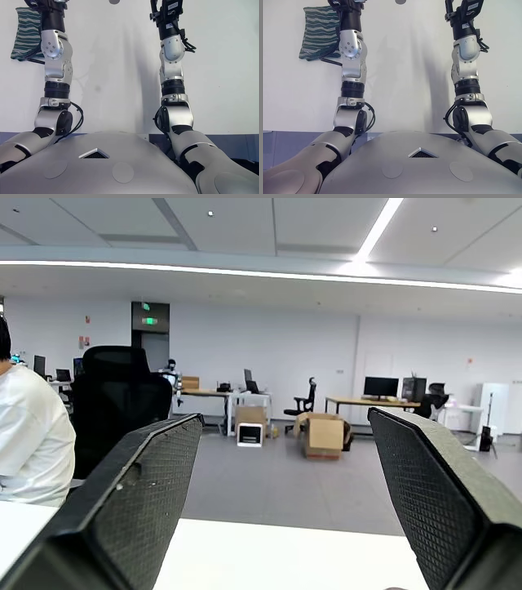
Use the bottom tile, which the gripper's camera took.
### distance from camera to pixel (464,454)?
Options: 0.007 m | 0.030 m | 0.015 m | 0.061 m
0.061 m

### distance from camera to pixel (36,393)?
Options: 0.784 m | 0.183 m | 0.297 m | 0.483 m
0.784 m

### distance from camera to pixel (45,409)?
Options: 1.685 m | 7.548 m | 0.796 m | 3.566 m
0.796 m

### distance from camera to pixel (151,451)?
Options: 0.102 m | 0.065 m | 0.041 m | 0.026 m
0.065 m

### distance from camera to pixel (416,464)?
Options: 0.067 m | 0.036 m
0.067 m

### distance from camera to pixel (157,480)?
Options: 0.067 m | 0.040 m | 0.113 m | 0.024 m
0.067 m

